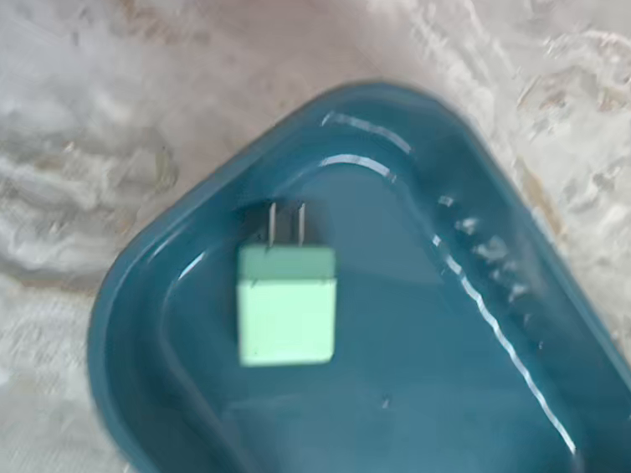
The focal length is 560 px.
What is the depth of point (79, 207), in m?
0.240
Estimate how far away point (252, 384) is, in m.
0.256
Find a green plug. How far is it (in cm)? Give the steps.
Pixel: (284, 304)
Edges: (237, 285), (336, 285)
Apparent span = 336 − 237 = 99 px
True span ≈ 4.0 cm
Distance from the camera = focal length × true span ÷ apparent span = 560 × 4.0 ÷ 99 = 22.6 cm
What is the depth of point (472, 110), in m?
0.286
